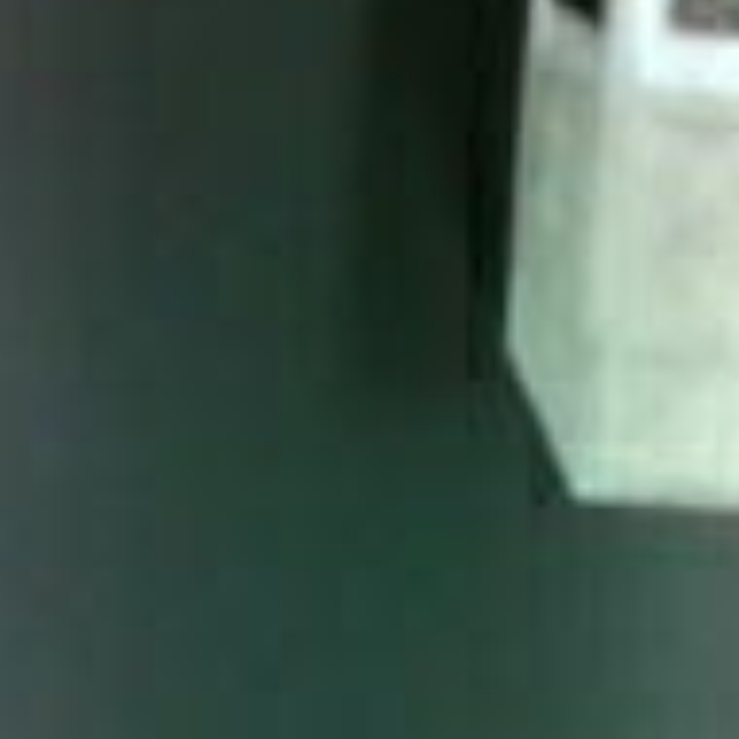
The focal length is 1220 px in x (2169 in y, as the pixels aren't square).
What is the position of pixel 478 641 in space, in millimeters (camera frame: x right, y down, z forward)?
(12, 17, 133)

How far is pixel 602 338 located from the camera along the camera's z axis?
95mm

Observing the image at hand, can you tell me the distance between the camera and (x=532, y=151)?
4.62 inches

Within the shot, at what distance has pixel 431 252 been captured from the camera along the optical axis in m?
0.126

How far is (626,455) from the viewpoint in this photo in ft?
0.314

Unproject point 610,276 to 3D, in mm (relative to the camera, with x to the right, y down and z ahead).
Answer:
(19, -4, 94)

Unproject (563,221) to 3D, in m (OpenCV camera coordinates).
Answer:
(0.016, -0.007, 0.104)

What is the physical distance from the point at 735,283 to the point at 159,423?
0.060 m

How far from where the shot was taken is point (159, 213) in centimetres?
12.4

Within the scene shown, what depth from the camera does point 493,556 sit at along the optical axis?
131mm

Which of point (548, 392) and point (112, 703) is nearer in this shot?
point (548, 392)

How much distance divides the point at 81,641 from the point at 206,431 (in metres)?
0.018

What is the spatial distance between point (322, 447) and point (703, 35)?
50mm

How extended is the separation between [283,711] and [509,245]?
0.037m

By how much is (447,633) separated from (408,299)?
0.021 meters

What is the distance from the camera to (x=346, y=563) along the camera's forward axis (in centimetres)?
13.0

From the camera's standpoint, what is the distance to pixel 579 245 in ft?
0.323

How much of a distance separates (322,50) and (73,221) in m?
0.026

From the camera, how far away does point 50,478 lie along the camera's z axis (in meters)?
0.127
